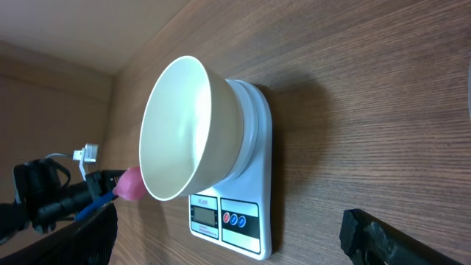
the white bowl seen at (190, 140) or the pink scoop seen at (129, 190) closer to end-of-arm tool - The white bowl.
L/R of the display seen at (203, 216) w.r.t. gripper - Left.
the white scale seen at (229, 207) sideways correction - 0.2 inches to the left.
the white scale seen at (229, 207) along-axis offset from the gripper tips - 6.2 inches.
fingertip advance needed to reach the display seen at (203, 216) - 7.2 inches.
